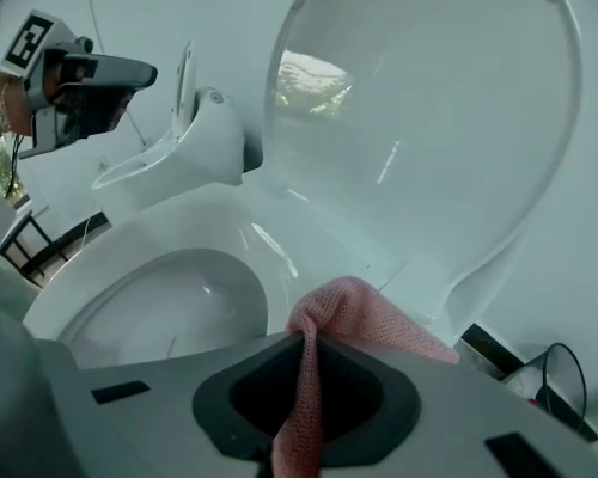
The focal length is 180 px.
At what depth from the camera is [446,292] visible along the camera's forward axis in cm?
12.2

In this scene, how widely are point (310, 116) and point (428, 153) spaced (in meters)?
0.157

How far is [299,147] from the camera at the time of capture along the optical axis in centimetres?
24.4

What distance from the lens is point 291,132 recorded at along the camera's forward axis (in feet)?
0.806

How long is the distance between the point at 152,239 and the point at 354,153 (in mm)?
279

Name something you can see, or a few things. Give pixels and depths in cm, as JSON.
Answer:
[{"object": "raised lid", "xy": [429, 92], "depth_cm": 10.3}, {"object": "pink cloth", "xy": [360, 314], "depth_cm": 10.9}]

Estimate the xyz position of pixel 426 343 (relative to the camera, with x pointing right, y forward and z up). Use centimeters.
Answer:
(8.1, 9.1, -6.8)

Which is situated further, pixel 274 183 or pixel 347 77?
pixel 274 183

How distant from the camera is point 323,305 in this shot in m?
0.108

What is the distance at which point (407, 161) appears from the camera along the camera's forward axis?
14.0 cm

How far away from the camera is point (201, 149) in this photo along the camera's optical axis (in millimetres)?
577

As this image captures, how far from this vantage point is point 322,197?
238mm

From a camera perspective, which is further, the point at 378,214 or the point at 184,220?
the point at 184,220

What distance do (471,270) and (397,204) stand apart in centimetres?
8.9

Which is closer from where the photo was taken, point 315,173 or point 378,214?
point 378,214

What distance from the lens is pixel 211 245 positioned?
22.4cm

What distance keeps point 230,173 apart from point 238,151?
0.100 metres

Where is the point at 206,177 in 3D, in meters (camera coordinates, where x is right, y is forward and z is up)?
(-0.361, 0.650, 0.239)
